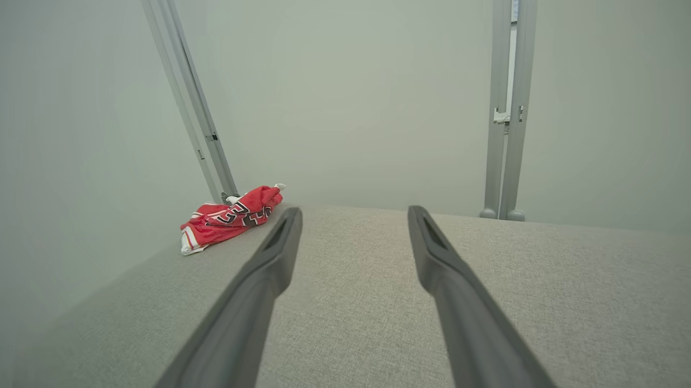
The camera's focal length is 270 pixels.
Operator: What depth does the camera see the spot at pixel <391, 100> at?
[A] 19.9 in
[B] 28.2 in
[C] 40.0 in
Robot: [B] 28.2 in
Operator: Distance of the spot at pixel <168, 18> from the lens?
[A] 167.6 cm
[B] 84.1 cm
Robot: [B] 84.1 cm
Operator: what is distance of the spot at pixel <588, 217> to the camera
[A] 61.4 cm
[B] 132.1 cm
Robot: [A] 61.4 cm
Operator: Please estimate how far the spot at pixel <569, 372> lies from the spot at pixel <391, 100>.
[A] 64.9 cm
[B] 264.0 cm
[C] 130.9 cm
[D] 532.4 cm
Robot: [A] 64.9 cm
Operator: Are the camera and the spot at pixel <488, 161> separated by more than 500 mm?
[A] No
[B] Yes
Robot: [B] Yes
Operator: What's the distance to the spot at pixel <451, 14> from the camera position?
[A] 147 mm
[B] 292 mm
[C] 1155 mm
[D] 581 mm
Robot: [D] 581 mm
